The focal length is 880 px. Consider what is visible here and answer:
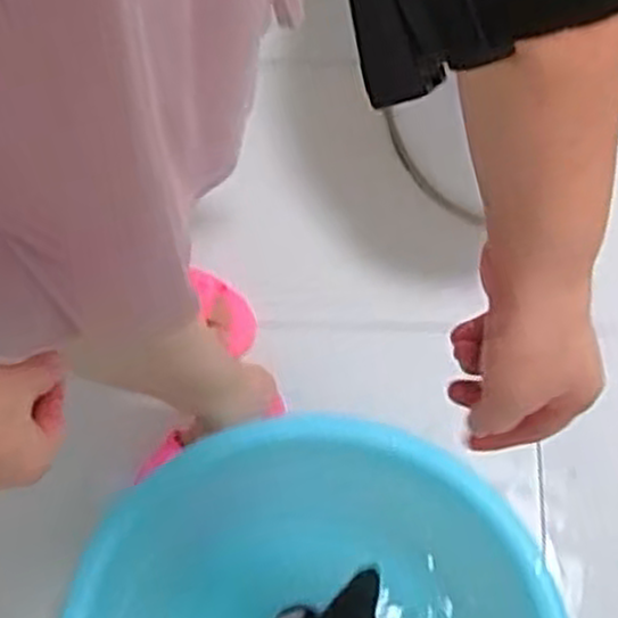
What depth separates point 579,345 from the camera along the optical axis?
41.7 cm

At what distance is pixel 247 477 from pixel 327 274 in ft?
1.055

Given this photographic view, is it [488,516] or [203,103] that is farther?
[488,516]

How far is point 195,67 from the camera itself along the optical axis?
593mm

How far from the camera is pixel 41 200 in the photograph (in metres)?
0.516

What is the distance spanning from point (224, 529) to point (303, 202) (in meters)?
0.439

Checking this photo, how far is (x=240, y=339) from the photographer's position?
1073mm

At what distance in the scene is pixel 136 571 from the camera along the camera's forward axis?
34.79 inches

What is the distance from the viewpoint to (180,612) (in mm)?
879

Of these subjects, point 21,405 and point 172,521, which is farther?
point 172,521

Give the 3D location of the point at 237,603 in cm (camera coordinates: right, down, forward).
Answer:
(-7.4, 30.4, 88.4)

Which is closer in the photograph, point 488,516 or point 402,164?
point 488,516

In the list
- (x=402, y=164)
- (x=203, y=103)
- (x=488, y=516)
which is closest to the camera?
(x=203, y=103)

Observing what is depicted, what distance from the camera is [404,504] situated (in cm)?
87.6

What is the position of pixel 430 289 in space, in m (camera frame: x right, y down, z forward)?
(0.157, -0.022, 1.150)

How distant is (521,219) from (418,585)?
570 millimetres

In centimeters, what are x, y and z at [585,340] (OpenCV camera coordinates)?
(13.0, 1.6, 41.9)

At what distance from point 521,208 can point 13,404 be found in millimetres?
270

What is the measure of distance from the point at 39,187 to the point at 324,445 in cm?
48.0

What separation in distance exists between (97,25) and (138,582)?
0.610 meters

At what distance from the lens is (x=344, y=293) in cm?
113.3

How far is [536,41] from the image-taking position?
1.085ft

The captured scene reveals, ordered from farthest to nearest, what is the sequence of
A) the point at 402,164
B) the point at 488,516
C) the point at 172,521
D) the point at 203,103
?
the point at 402,164 > the point at 172,521 > the point at 488,516 > the point at 203,103
